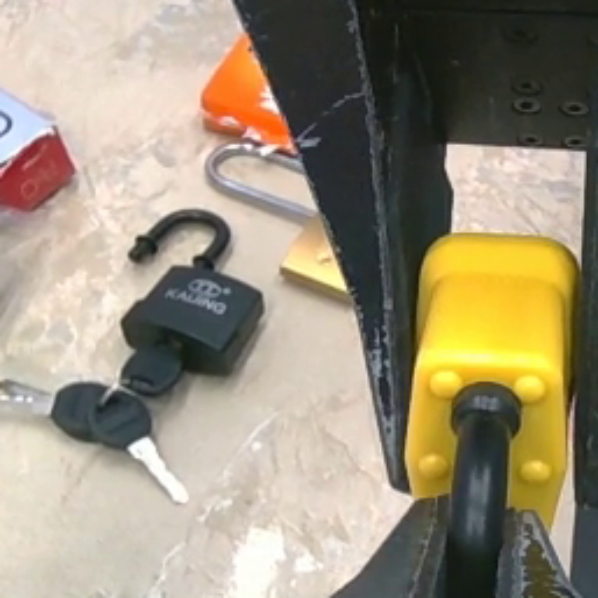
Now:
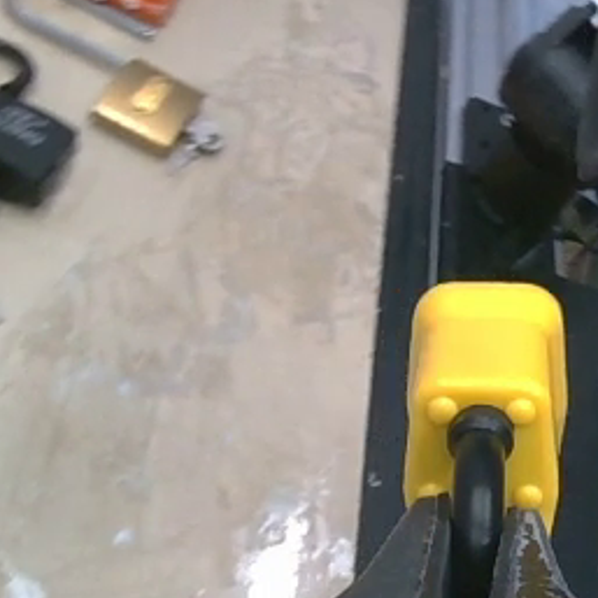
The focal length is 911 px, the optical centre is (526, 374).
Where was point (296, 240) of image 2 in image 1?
hidden
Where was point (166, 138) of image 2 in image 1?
hidden
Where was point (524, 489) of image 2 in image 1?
moved
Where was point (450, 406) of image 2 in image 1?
moved
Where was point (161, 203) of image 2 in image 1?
[349, 353]
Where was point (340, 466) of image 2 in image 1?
out of view
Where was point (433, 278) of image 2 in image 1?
out of view
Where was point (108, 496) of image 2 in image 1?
out of view
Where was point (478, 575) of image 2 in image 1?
on the gripper
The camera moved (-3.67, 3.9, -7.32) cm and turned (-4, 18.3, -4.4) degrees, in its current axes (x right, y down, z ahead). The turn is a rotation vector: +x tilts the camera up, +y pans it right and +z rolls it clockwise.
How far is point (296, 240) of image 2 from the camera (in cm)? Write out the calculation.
Same point in image 1: hidden, so can't triangulate
Depth ≈ 53.9 cm
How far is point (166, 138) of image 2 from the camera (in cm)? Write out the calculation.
Same point in image 1: hidden, so can't triangulate
Depth ≈ 51.4 cm
